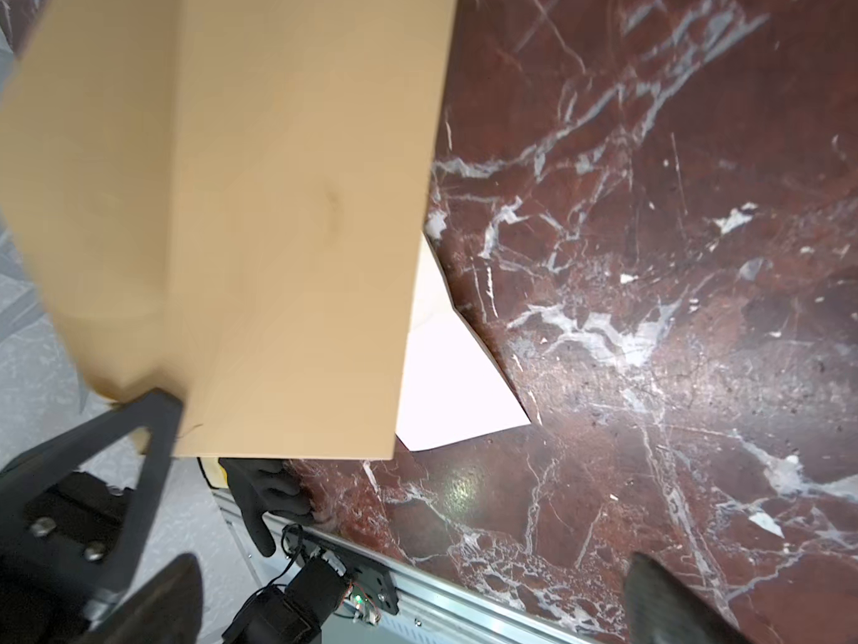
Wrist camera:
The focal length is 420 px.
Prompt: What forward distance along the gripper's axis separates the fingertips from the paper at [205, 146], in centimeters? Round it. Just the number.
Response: 12

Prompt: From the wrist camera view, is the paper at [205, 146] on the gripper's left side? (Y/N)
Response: Y

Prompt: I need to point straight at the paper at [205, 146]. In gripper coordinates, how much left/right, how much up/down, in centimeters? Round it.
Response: left: 8; up: 7

